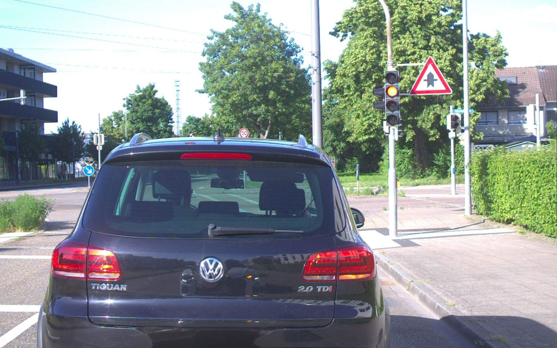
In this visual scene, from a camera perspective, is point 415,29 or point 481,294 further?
point 415,29

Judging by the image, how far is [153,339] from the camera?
15.2ft

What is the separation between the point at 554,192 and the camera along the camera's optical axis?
17.1m

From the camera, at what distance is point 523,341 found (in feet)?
26.2

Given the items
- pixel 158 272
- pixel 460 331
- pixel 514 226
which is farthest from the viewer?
pixel 514 226

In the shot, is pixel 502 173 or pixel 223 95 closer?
pixel 502 173

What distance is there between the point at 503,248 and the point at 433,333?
23.6 ft

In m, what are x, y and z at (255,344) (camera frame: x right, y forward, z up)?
(-0.10, 4.82, -0.84)

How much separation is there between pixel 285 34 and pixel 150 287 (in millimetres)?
62376

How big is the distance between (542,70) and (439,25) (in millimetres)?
29644

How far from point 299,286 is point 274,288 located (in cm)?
17

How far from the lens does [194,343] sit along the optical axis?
15.6 feet

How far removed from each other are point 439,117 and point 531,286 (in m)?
38.3

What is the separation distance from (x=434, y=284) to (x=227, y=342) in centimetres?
745

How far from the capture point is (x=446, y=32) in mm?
50703

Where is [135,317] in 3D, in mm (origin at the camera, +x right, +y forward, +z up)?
(-654, 4621, -682)

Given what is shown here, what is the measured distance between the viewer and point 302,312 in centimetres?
466

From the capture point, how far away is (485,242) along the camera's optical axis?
17702 millimetres

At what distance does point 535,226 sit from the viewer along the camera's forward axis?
20.0m

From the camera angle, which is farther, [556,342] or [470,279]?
[470,279]

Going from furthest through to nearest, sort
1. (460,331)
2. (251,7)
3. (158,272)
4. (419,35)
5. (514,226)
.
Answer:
1. (251,7)
2. (419,35)
3. (514,226)
4. (460,331)
5. (158,272)

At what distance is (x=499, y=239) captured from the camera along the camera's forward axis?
1814cm

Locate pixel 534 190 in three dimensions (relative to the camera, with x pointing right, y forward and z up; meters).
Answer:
(4.90, 18.86, -0.37)
